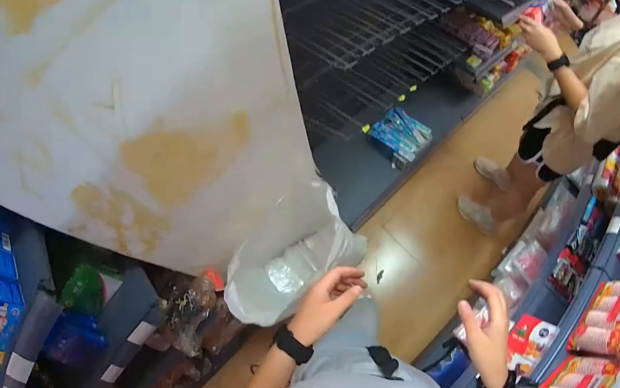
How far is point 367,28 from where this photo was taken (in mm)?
642

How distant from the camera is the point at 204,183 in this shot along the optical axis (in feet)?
2.01

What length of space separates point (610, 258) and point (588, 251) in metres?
0.37

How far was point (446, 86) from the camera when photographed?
5.165 ft

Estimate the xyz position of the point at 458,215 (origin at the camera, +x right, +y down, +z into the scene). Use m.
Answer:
(0.746, 0.099, 1.430)

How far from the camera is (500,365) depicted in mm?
281

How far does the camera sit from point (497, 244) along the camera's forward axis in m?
1.34

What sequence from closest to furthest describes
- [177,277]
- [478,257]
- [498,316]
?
[498,316] < [177,277] < [478,257]

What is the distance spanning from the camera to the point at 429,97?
1.54 meters

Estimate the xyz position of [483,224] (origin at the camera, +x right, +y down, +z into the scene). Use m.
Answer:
(0.844, 0.136, 1.331)

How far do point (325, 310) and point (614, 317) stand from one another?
612mm

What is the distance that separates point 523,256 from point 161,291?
1.45 metres

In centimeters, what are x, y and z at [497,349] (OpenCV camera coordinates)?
(22.2, 18.7, 28.8)

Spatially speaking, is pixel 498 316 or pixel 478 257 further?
pixel 478 257

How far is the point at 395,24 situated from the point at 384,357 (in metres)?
0.70

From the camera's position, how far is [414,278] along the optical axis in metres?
1.34

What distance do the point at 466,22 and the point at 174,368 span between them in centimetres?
219.2

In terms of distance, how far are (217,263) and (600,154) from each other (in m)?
1.26

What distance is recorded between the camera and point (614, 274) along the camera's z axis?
493 millimetres

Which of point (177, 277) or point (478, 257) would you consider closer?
point (177, 277)

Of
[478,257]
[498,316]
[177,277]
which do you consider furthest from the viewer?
[478,257]

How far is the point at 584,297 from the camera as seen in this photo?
0.50m
